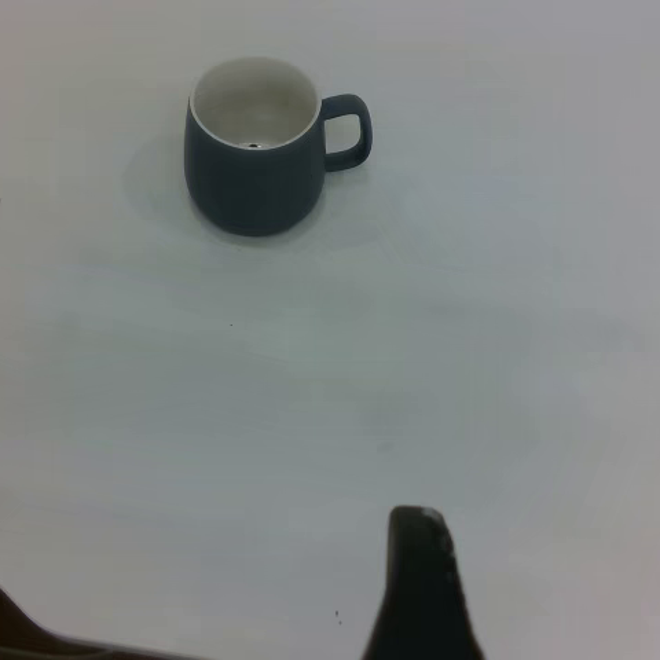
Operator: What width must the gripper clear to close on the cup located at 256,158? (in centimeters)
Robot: 10.0 cm
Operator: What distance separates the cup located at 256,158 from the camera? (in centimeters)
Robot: 50.2 cm
